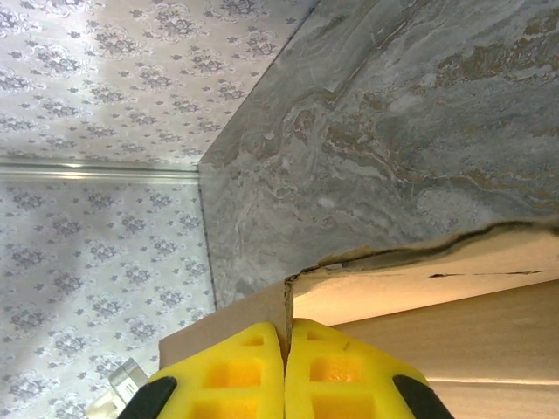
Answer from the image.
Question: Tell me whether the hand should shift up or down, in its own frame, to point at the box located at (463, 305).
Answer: Down.

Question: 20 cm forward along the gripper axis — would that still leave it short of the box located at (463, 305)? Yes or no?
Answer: No.

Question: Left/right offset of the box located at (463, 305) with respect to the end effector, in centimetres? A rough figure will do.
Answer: Right: 11 cm.

